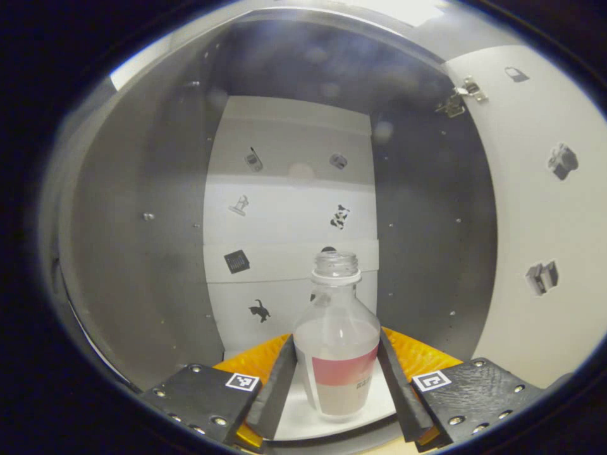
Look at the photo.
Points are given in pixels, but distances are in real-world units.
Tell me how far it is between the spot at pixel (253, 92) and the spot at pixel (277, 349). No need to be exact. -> 52 centimeters
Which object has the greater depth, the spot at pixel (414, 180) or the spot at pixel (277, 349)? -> the spot at pixel (414, 180)
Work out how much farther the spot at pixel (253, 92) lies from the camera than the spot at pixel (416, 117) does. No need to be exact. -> 7 centimeters
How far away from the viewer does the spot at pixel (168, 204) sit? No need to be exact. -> 19 centimeters
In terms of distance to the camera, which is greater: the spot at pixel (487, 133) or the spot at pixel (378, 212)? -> the spot at pixel (378, 212)
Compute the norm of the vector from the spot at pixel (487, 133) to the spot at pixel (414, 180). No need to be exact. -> 18 centimeters
